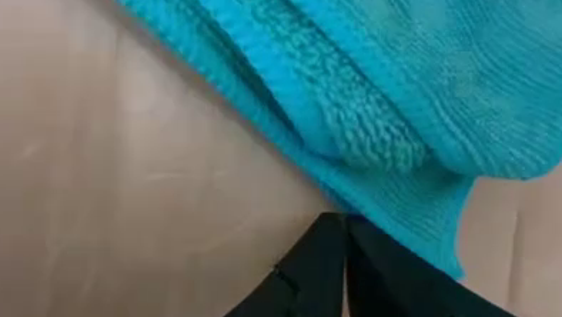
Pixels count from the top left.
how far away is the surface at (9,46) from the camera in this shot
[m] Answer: 0.068 m
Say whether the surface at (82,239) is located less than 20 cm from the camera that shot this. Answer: yes
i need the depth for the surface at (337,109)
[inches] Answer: 3.5 in
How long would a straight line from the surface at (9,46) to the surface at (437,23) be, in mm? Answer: 84 mm
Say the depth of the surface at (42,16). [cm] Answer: 6.9 cm
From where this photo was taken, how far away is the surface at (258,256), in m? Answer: 0.091 m
